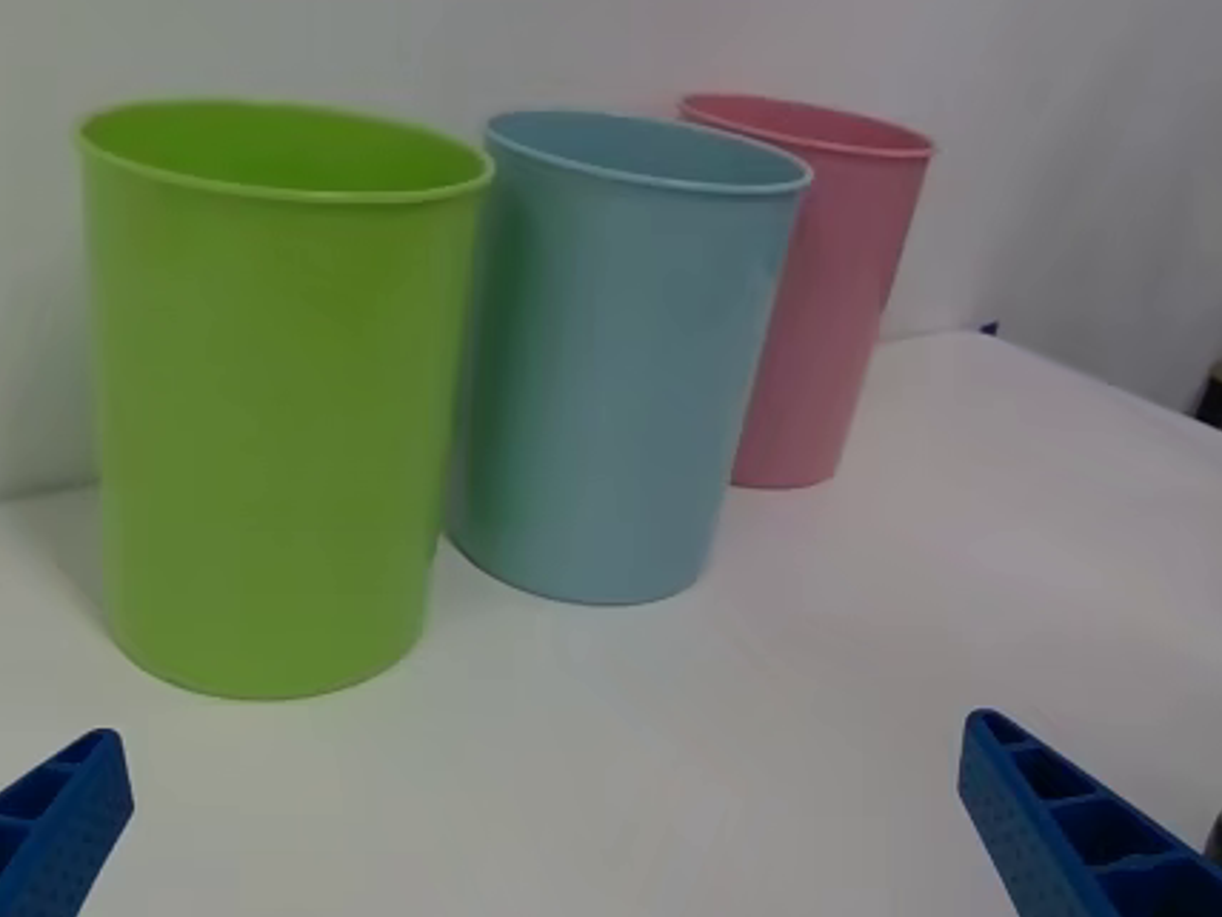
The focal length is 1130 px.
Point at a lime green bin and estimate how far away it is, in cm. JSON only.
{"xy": [272, 404], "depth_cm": 40.1}
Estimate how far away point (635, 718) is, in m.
0.48
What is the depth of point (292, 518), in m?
0.42
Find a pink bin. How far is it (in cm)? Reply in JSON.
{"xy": [815, 289], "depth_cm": 62.4}
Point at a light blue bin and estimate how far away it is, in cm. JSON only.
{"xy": [623, 358], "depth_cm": 49.7}
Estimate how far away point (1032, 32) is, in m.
0.91
